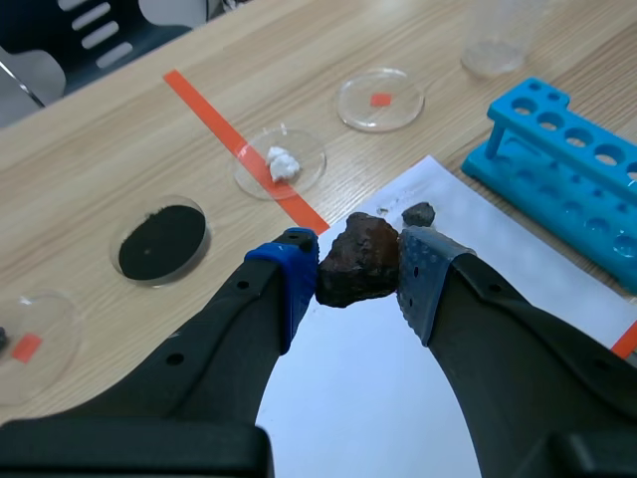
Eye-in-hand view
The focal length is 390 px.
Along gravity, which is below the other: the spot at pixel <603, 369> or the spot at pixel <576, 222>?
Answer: the spot at pixel <576, 222>
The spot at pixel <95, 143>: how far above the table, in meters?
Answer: 0.000 metres
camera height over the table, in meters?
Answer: 0.277 metres
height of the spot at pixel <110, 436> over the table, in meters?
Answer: 0.225 metres
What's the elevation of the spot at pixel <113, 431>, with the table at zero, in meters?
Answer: 0.225 metres
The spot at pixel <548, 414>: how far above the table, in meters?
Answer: 0.190 metres
